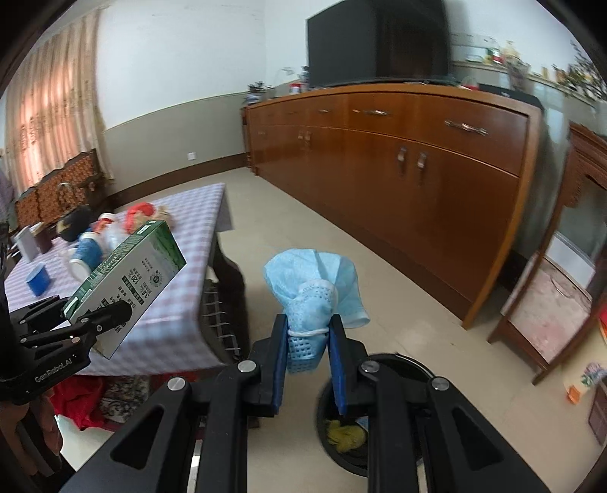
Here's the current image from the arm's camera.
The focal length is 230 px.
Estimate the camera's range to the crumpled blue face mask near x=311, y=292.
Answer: It's 4.3 in away.
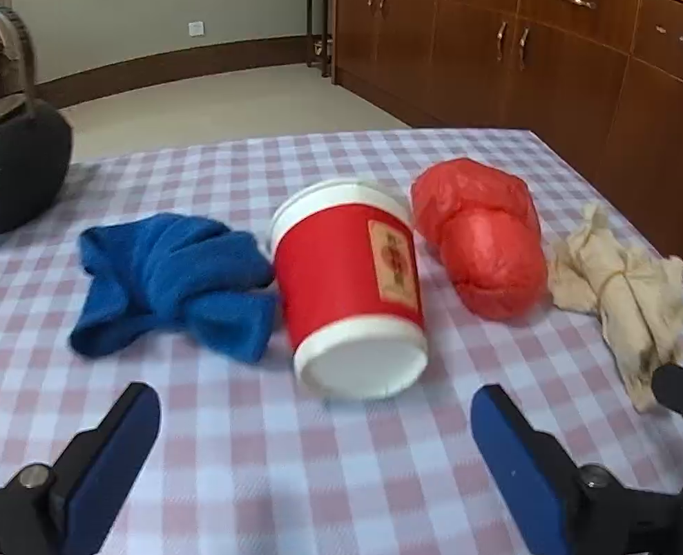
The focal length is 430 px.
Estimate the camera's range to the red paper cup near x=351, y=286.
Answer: It's 6.2 in away.
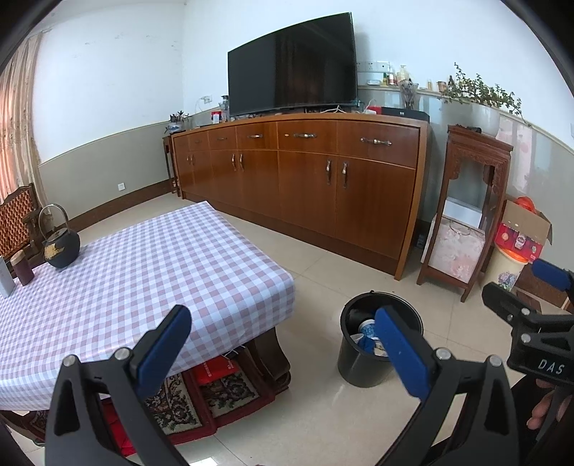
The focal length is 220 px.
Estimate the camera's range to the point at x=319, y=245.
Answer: It's 50.4 in away.
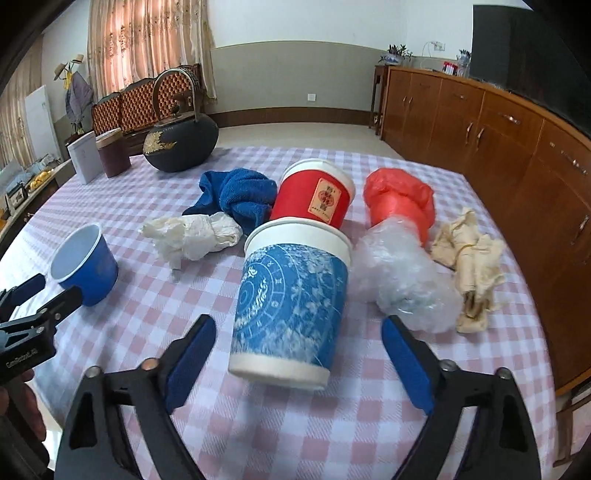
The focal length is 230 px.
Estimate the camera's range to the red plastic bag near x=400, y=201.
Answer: It's 7.4 in away.
